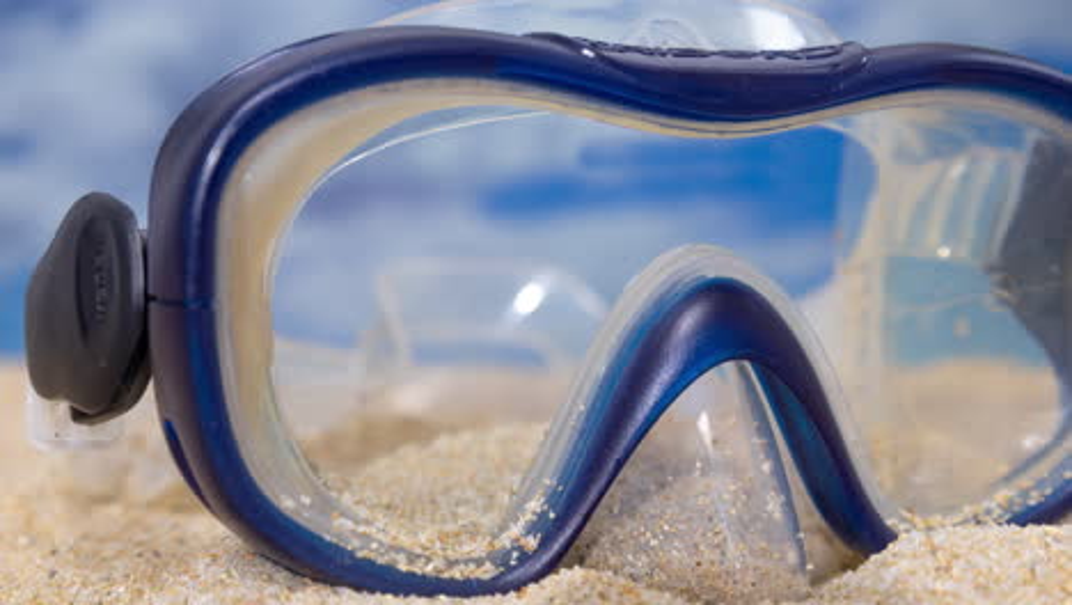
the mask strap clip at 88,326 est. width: 20 mm
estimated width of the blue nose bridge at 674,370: 55 mm
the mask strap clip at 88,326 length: 41 mm
